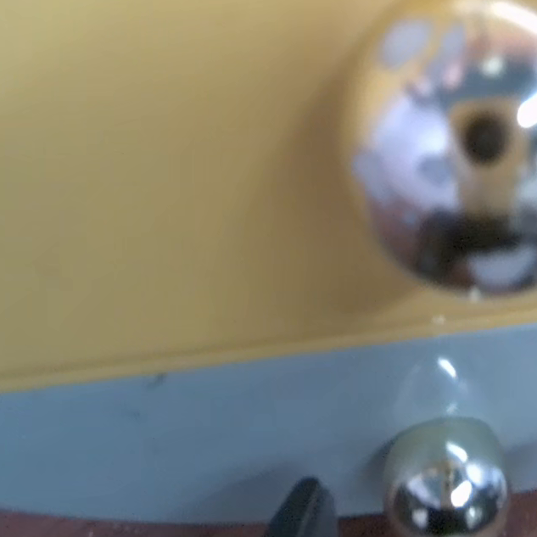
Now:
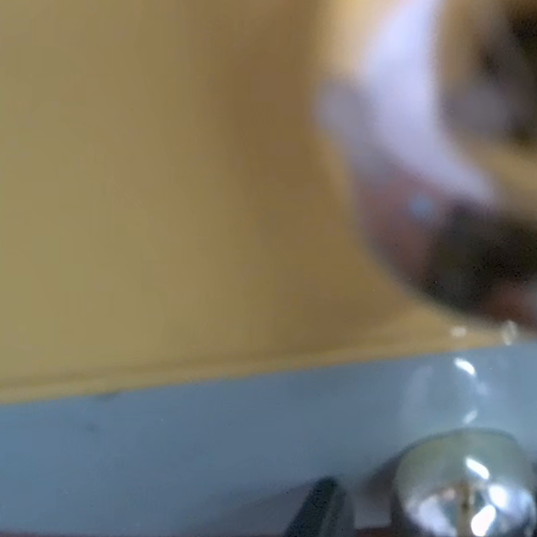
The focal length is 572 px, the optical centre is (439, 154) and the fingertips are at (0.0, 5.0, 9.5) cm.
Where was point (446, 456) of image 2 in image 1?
[430, 441]
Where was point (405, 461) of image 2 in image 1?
[395, 446]
